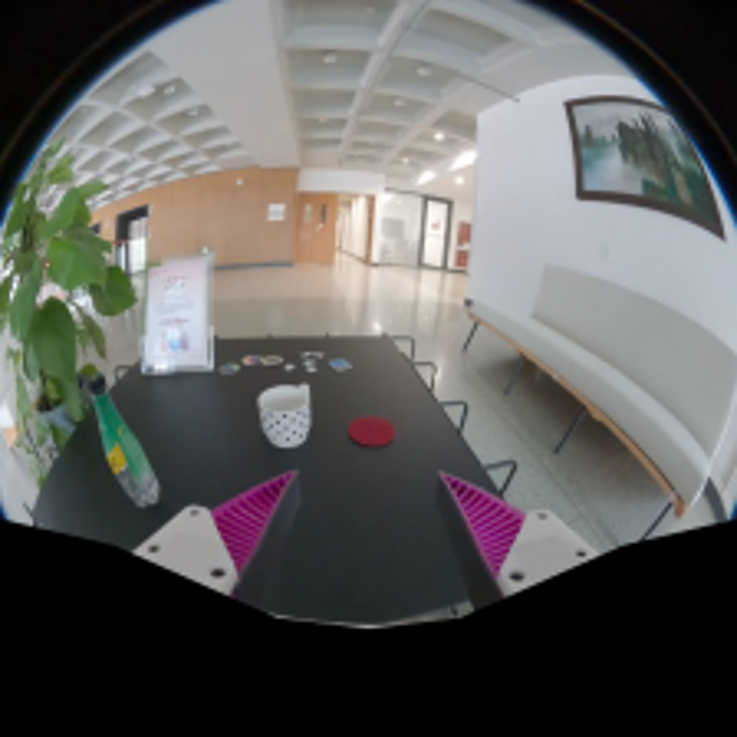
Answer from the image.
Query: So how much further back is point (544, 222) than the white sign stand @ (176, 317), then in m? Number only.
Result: 1.374
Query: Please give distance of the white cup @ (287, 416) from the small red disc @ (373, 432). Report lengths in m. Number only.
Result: 0.174
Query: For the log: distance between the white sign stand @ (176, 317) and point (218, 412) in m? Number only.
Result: 0.350
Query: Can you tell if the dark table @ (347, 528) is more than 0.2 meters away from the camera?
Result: Yes
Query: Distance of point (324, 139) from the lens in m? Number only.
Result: 4.590
